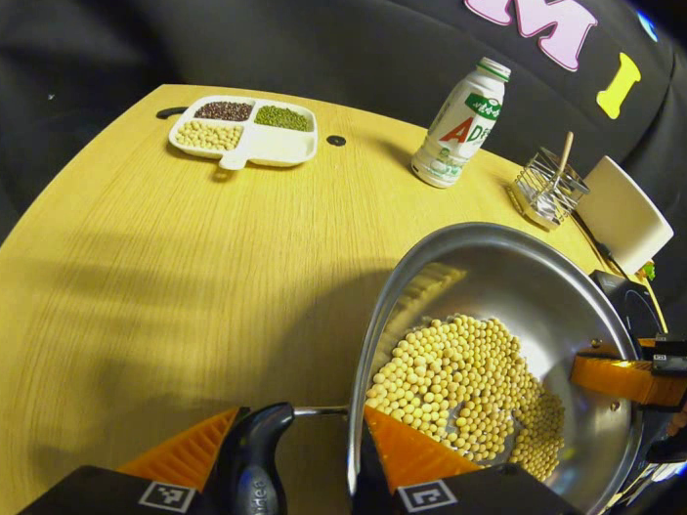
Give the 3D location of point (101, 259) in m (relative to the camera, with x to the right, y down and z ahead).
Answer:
(-0.162, 0.000, 0.165)

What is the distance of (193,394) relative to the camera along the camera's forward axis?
0.448 feet

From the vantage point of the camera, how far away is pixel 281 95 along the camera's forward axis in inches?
17.78

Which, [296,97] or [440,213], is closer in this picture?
[440,213]

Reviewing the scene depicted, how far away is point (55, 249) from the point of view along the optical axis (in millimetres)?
151

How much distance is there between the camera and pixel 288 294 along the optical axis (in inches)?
8.00

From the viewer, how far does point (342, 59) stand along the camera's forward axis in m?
0.464

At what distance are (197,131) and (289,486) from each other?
0.346 m

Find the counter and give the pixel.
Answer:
(113, 305)

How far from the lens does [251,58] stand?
0.412 m

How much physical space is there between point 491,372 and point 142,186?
32.6 centimetres

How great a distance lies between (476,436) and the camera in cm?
16.0

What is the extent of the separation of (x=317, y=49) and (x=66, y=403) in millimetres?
616

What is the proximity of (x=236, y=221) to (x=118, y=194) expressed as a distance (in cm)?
10.8

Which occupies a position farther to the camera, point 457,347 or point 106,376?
point 457,347

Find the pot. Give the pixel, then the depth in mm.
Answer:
(514, 275), 220 mm

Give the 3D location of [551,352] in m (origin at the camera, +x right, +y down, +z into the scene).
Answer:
(0.193, 0.092, 0.226)

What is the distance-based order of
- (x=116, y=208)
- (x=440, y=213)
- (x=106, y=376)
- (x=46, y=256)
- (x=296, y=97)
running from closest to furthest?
(x=106, y=376) → (x=46, y=256) → (x=116, y=208) → (x=440, y=213) → (x=296, y=97)

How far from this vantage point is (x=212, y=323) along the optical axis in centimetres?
16.9
